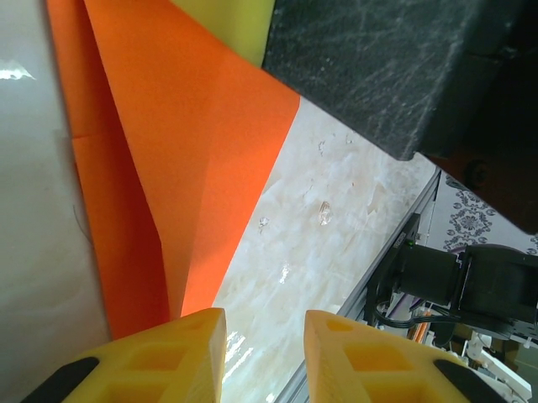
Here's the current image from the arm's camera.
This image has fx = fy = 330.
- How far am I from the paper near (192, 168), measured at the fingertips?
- 5 centimeters
